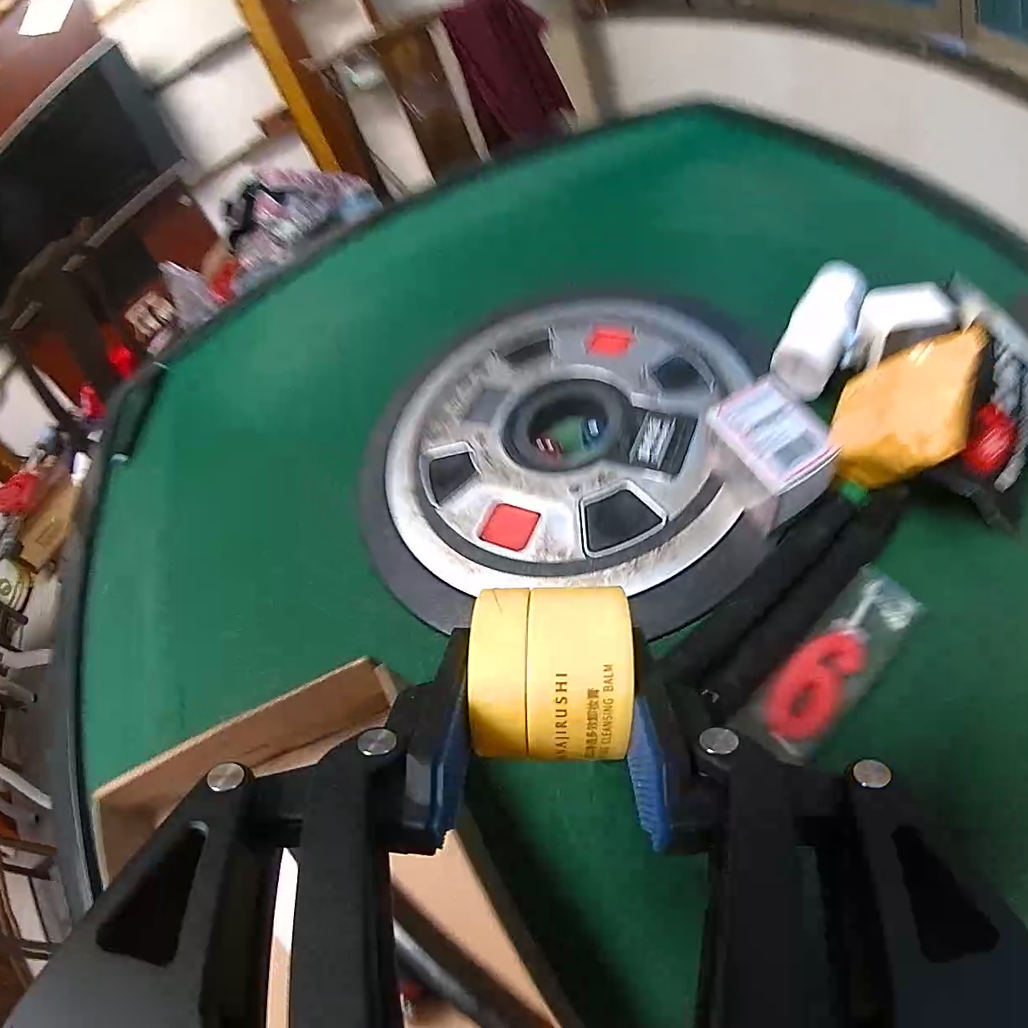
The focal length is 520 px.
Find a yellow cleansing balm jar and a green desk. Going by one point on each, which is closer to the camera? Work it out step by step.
Yellow cleansing balm jar: at (554, 672), depth ≈ 9.7 cm
Green desk: at (282, 448), depth ≈ 30.1 cm
Depths: 9.7 < 30.1
Closer to the camera: yellow cleansing balm jar
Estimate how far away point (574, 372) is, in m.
0.27
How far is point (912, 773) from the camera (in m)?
0.13
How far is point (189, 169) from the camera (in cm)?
127.7
